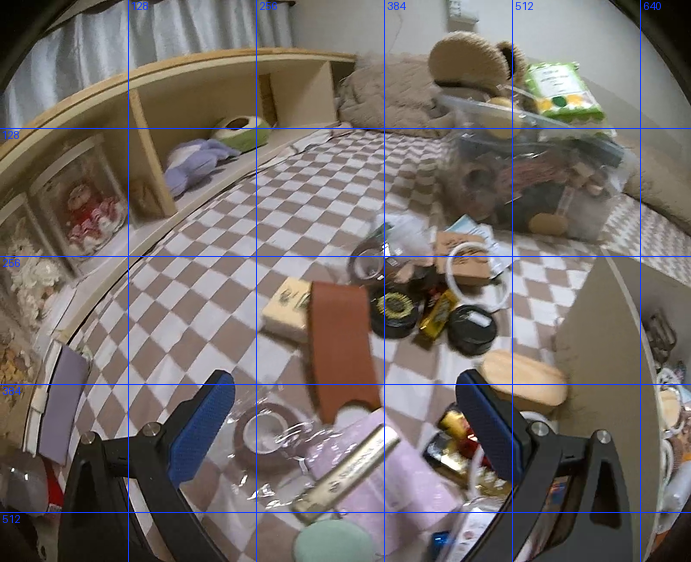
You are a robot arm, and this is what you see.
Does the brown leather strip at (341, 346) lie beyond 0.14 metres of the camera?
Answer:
Yes
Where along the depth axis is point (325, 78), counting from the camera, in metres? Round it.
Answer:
0.68 metres
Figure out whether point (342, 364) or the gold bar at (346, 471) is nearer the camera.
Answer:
The gold bar at (346, 471)
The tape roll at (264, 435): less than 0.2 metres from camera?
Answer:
Yes
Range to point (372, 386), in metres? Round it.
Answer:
0.19 metres
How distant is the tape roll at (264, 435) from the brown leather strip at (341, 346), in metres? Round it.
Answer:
0.08 metres
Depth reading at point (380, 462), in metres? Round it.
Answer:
0.15 metres
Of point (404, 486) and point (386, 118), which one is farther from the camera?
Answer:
Point (386, 118)
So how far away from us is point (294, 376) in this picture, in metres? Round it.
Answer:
0.21 metres
